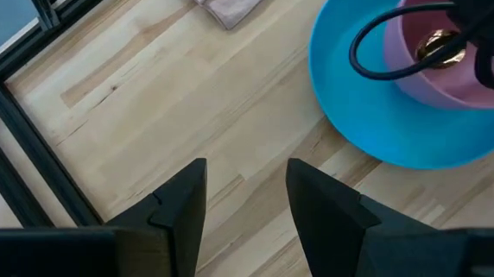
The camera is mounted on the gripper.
Operator: Is the claim 'the gold spoon at 442,35 is not on the left side of the photo' correct?
[A] no [B] yes
Robot: [B]
Operator: Which half, bottom or top, does the gold spoon at 442,35 occupy after the frame is given a three-quarter turn anticlockwise?
[A] top [B] bottom
Robot: [B]
